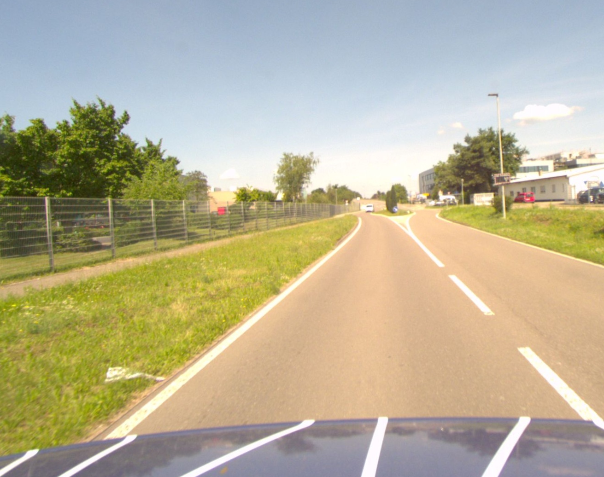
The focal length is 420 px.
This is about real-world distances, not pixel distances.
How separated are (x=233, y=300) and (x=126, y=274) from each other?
168 inches

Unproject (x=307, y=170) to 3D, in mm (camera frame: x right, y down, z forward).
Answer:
(1217, -8335, 51985)

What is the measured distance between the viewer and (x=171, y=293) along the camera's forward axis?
31.5ft

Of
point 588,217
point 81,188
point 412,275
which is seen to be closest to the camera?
point 412,275

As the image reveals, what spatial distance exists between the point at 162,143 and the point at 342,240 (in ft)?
90.4

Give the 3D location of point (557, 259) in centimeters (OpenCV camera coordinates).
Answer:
(705, 62, 1045)

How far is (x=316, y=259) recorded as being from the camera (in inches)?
514

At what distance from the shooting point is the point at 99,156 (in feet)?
83.8

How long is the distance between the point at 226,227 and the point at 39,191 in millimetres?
10039

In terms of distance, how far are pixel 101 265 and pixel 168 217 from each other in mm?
7449

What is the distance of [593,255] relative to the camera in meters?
9.74

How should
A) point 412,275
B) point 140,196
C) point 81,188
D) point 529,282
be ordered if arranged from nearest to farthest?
1. point 529,282
2. point 412,275
3. point 140,196
4. point 81,188

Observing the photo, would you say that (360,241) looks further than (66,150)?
No

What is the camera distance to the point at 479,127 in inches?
2457

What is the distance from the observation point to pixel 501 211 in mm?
26853

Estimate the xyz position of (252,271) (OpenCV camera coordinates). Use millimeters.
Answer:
(-1148, 857, 11714)

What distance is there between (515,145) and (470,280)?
217 ft

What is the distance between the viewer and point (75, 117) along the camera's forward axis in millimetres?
26128

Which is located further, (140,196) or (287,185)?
(287,185)

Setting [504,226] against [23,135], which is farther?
[23,135]

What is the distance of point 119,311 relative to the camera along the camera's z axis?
8.11 meters

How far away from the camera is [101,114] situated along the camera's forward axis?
25.2m

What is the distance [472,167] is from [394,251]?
163 feet
